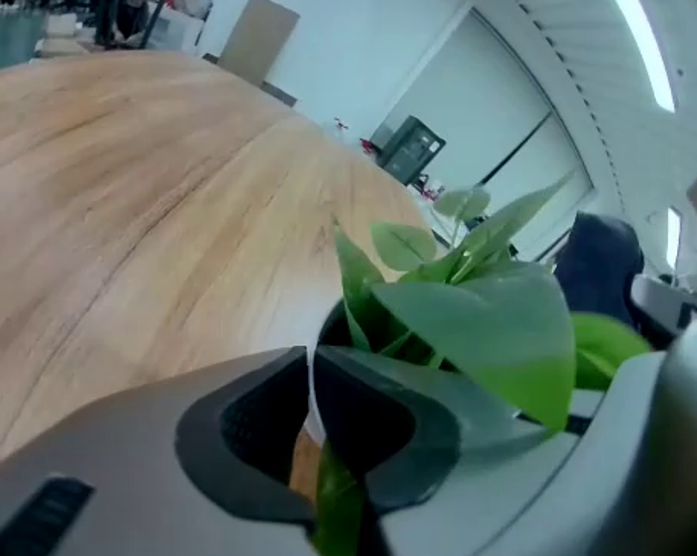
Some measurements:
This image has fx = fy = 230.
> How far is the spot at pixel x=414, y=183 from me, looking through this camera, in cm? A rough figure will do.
304 cm
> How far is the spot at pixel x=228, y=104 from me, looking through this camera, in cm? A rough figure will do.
39 cm
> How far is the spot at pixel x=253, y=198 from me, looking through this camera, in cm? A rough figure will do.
27 cm
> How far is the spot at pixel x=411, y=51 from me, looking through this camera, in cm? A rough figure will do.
183 cm
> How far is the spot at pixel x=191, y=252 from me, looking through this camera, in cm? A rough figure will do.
18 cm
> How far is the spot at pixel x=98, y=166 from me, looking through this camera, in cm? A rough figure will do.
14 cm
